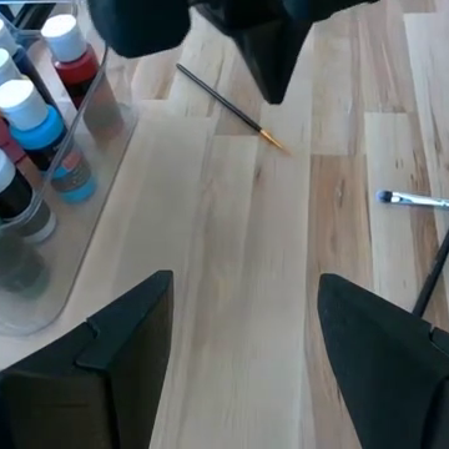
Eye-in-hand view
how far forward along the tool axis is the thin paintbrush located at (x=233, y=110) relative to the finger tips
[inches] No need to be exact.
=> Around 11 inches forward.
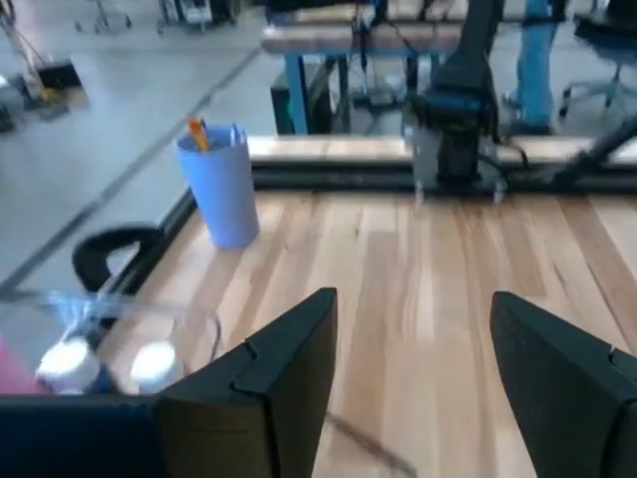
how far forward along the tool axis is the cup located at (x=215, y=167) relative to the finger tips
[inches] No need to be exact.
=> Around 14 inches forward.
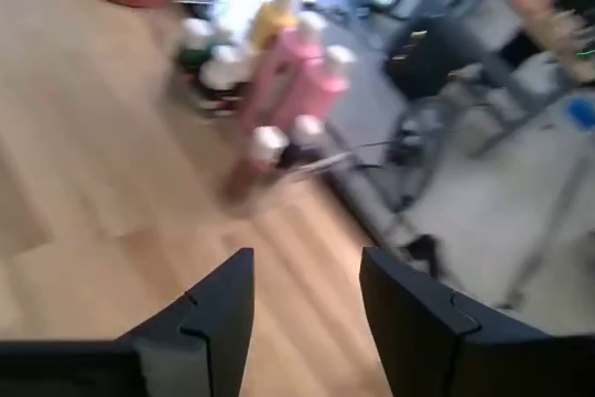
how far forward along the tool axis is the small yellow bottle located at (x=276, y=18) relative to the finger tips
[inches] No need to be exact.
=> Around 14 inches forward.
